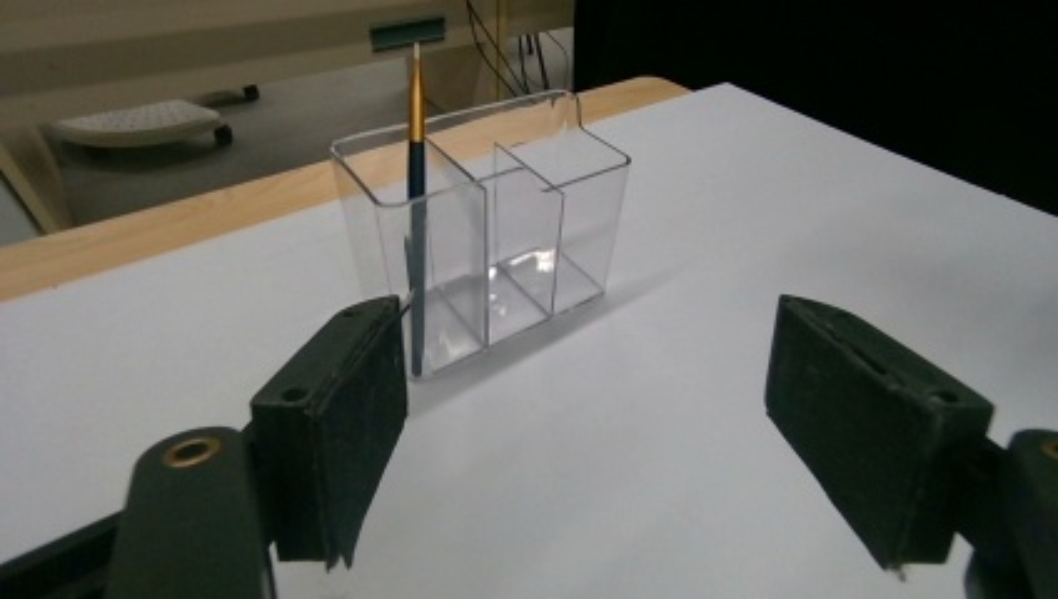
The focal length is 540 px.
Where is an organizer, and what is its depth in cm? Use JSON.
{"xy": [520, 203], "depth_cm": 23.0}
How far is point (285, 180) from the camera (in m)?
0.43
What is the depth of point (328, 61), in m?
1.32
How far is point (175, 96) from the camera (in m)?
1.17
